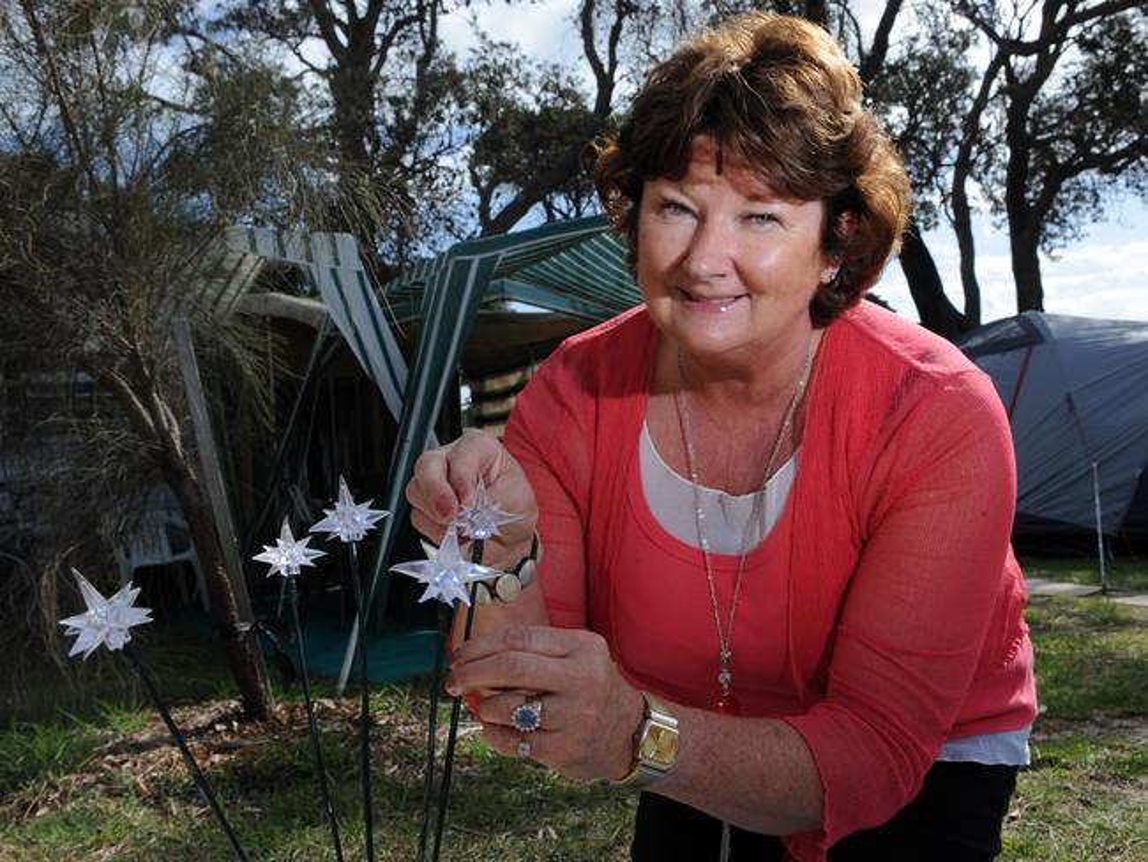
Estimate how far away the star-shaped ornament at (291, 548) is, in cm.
113.0
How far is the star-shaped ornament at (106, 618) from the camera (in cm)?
94.4
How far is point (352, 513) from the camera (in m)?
1.076
